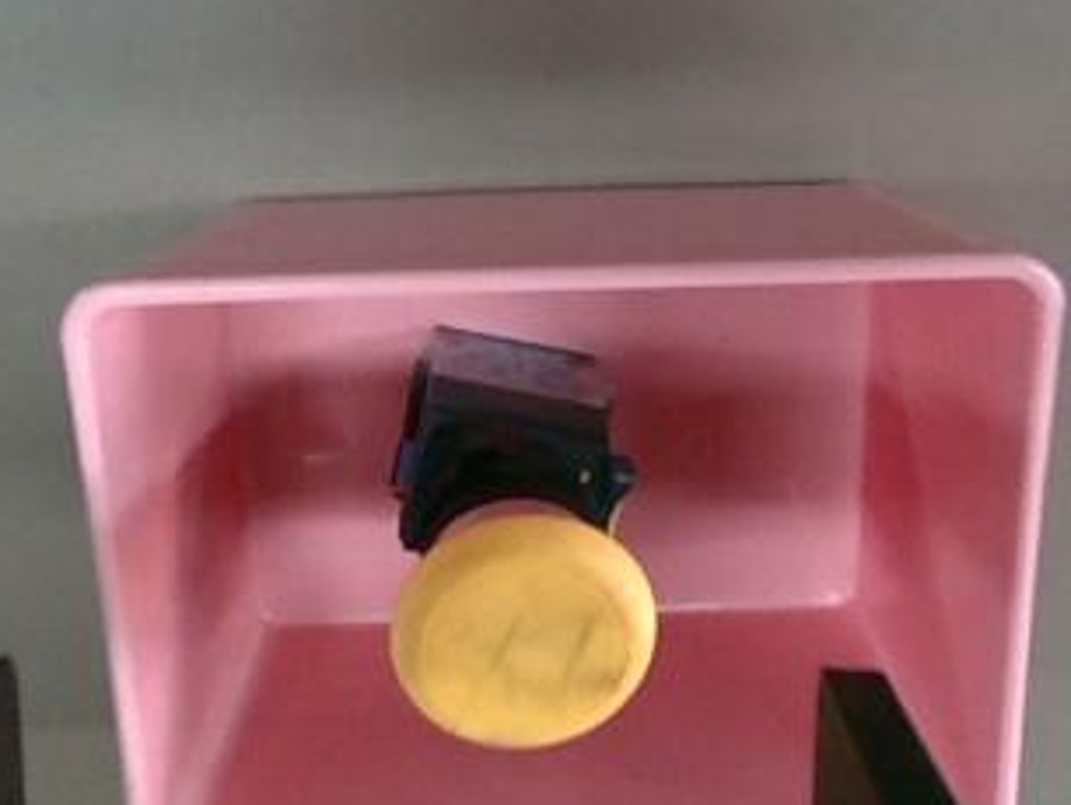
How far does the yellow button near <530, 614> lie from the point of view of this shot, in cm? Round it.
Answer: approximately 19 cm
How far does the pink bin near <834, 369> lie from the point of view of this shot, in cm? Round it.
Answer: approximately 27 cm
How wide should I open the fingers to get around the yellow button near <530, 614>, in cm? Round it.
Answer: approximately 4 cm
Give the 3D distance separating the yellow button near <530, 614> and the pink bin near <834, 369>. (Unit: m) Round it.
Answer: approximately 0.10 m
